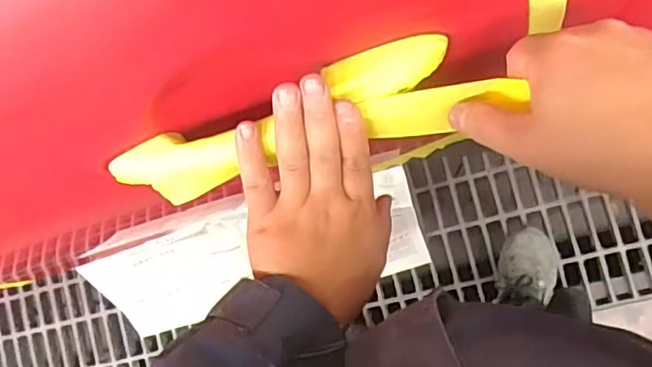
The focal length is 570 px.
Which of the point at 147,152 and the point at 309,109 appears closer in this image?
the point at 309,109

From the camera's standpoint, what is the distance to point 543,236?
1.143 meters

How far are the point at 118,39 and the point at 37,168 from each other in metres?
0.273

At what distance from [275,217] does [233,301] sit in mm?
58

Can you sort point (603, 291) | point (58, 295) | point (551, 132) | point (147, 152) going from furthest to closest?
point (58, 295) → point (603, 291) → point (147, 152) → point (551, 132)

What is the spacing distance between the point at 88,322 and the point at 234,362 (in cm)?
116.1

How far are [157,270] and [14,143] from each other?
0.516 meters

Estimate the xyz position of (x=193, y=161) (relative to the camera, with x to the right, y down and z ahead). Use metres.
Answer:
(-0.087, -0.014, 0.375)

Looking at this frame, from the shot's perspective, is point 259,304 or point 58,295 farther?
point 58,295

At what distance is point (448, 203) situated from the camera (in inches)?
46.97

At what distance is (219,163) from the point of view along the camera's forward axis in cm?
37.3

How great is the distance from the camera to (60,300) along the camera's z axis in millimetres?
1352

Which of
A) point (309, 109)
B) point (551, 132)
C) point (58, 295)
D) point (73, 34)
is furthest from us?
point (58, 295)

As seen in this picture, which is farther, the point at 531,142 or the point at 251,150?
the point at 251,150

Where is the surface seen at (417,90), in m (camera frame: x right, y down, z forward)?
(0.057, -0.059, 0.357)

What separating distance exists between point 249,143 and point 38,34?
28.93 inches

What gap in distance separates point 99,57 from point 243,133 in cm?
79.5

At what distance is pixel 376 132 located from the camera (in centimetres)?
36.2

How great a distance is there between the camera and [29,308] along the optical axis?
53.32 inches

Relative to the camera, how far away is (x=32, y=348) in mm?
1350

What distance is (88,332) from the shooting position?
1337mm

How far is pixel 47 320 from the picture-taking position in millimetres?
1352

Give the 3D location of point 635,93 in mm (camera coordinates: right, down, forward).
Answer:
(145, -42, 264)
